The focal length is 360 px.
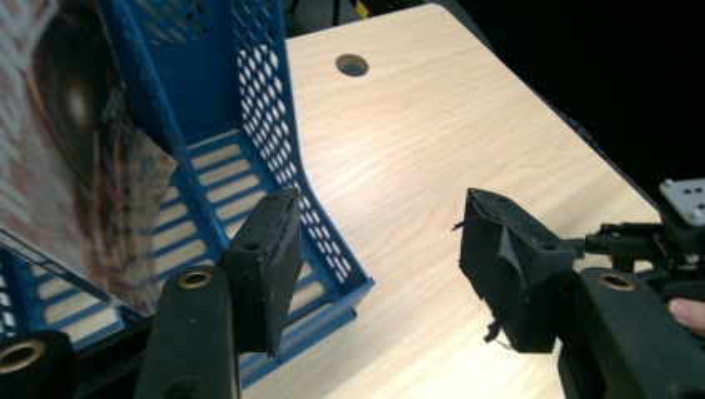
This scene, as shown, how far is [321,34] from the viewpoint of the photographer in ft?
1.836

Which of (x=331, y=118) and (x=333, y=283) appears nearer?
(x=333, y=283)

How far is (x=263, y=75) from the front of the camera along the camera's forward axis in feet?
0.974

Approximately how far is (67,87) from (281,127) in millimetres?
147

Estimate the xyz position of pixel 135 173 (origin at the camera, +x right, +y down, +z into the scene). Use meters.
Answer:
(-0.204, -0.024, 0.337)

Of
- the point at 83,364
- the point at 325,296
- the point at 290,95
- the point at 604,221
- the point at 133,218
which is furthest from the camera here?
the point at 604,221

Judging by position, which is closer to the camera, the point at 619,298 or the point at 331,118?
the point at 619,298

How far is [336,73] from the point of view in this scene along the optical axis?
52.1 centimetres

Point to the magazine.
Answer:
[75, 150]

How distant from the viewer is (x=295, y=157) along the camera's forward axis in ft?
1.025

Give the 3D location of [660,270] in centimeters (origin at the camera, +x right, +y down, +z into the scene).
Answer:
(27.0, 6.2, 31.3)

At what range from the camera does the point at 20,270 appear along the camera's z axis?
12.72 inches

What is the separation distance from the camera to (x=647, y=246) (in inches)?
13.28

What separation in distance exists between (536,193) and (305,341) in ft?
1.148

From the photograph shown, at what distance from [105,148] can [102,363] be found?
0.268 meters

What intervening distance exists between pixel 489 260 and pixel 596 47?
1.452 metres

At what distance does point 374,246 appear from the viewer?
15.60 inches

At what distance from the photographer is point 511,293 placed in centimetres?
8.2
